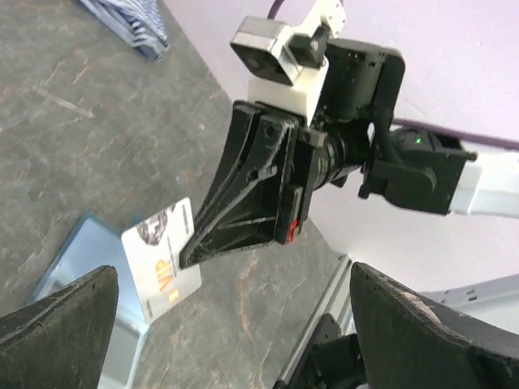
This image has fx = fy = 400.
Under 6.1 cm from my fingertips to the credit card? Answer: nope
